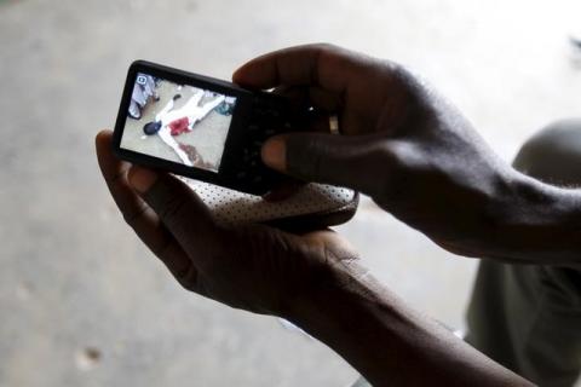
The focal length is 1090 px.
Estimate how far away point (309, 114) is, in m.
0.579
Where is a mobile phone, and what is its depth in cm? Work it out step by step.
Location: (200, 126)
Edge pixels: (120, 107), (299, 126)
Apparent size = √((299 − 120)² + (126 − 107)²) = 180 px
Physical size ≈ 9.3 cm
Depth = focal length × physical size / apparent size = 1090 × 9.3 / 180 = 56.3 cm
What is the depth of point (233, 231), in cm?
55.3
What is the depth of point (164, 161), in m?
0.552
